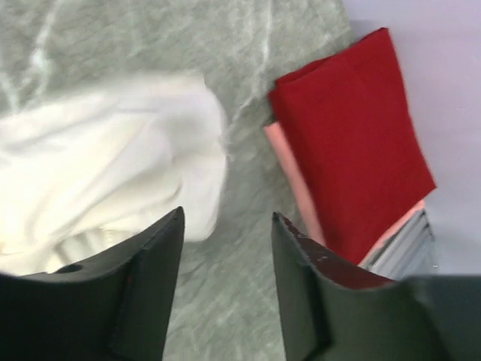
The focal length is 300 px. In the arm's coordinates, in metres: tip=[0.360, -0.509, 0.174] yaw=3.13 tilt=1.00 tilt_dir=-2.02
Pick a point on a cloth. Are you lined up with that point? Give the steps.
Cloth: at (341, 110)
Where the gripper would land, going straight down: (157, 200)
Error right in the picture ≈ 0.205 m
Error up in the picture ≈ 0.097 m
Picture right, in the arm's axes = (cos(yaw), sin(yaw)) = (cos(3.13), sin(3.13)) = (-1.000, 0.012)
Picture up, in the arm's axes = (-sin(yaw), cos(yaw)) = (-0.012, -1.000)
Move = error right * picture right + error up * picture up = 0.205 * (-1.000, 0.012) + 0.097 * (-0.012, -1.000) = (-0.206, -0.095) m
New position = tip + move = (0.360, -0.509) + (-0.206, -0.095) = (0.154, -0.604) m
Length of the move = sqrt((-0.206)^2 + (-0.095)^2) = 0.227 m
Lined up (within 0.02 m)? 0.227 >= 0.02, so no
